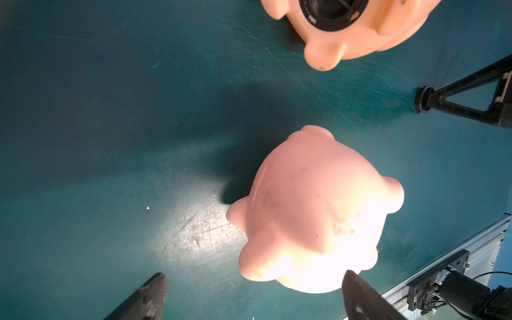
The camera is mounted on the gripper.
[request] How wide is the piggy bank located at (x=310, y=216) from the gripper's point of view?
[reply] about 97 millimetres
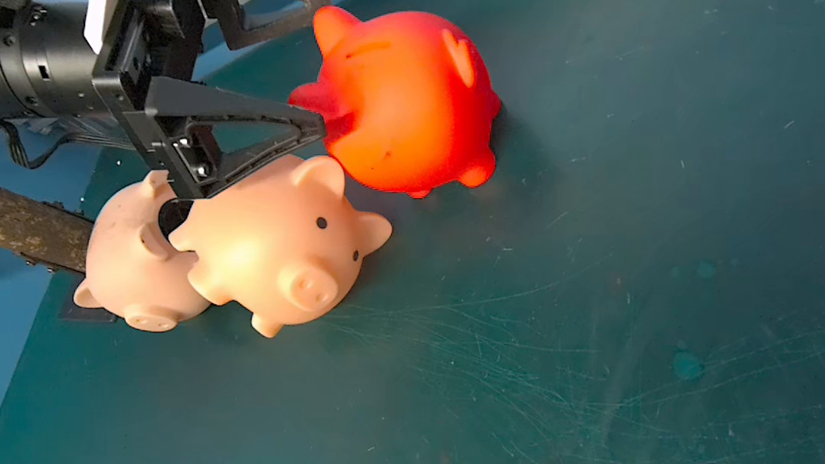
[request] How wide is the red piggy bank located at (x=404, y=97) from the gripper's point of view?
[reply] about 131 millimetres
